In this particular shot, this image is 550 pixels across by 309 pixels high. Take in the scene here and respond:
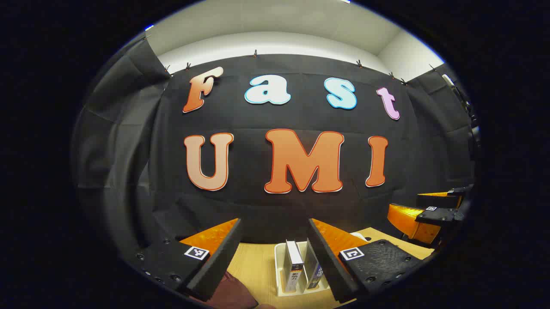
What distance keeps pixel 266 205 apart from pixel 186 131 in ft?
2.076

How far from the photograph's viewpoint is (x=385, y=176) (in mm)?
607

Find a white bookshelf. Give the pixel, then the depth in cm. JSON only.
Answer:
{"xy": [279, 257], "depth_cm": 39.8}

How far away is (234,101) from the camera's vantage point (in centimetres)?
65.9

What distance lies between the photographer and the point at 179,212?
2.051 ft

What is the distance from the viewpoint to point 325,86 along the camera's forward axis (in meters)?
0.665

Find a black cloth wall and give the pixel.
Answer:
[129, 141]

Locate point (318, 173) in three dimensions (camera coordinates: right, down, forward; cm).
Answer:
(20.6, 9.2, 61.4)

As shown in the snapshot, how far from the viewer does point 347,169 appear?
1.992ft

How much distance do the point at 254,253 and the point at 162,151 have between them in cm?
84.4

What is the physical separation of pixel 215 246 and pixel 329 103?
0.795m

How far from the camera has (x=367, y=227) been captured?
1.960 ft

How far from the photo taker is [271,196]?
0.642 m

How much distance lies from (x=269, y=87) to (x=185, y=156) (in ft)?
2.070

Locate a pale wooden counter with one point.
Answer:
(258, 266)

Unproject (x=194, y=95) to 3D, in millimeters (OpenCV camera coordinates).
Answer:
(-489, -425, 656)

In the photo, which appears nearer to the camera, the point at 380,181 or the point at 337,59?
the point at 380,181

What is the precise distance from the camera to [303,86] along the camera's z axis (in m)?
0.672
